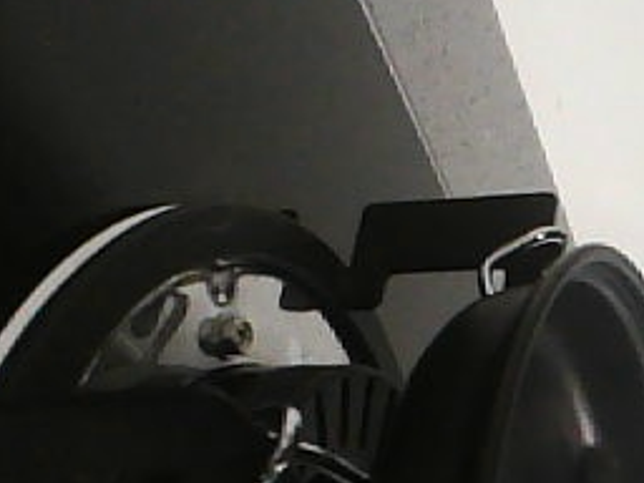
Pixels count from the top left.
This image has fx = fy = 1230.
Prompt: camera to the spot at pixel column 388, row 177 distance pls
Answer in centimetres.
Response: 37.0 cm

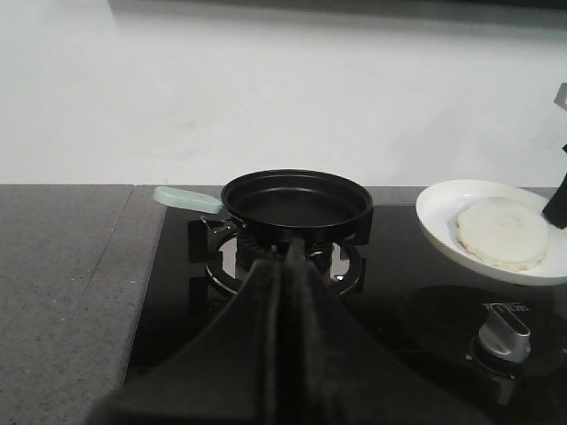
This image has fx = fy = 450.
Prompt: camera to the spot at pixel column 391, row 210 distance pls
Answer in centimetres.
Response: 69.8 cm

